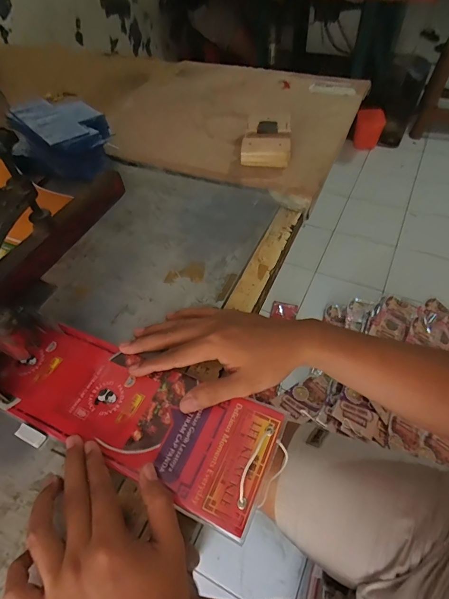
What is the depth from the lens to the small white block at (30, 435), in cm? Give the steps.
Edge pixels: (18, 428), (43, 444)
Actual size across the line of sight ~ 2.8 cm
Size in pixels = sqrt((43 - 18)**2 + (444 - 428)**2) = 30 px
Focal length ~ 350 px
Distance = focal length * actual size / size in pixels = 350 * 2.8 / 30 = 32.7 cm
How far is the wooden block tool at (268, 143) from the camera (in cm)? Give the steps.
Edge pixels: (241, 144), (291, 144)
Actual size across the line of sight ~ 8.4 cm
Size in pixels = 291 - 241 = 50 px
Distance = focal length * actual size / size in pixels = 350 * 8.4 / 50 = 58.8 cm
